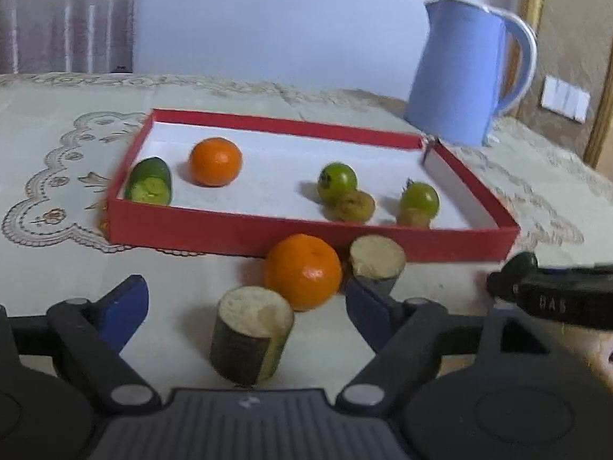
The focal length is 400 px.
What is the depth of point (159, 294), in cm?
21.5
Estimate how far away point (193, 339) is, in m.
0.189
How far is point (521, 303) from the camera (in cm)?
18.2
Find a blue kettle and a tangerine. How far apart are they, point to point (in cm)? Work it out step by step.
Blue kettle: pixel (452, 104), depth ≈ 55.9 cm
Tangerine: pixel (302, 267), depth ≈ 20.7 cm
Offset across the image ≈ 34.0 cm
Depth offset = 55.9 - 20.7 = 35.2 cm
Distance = sqrt(offset across the image^2 + depth offset^2) = sqrt(34.0^2 + 35.2^2) = 48.9 cm
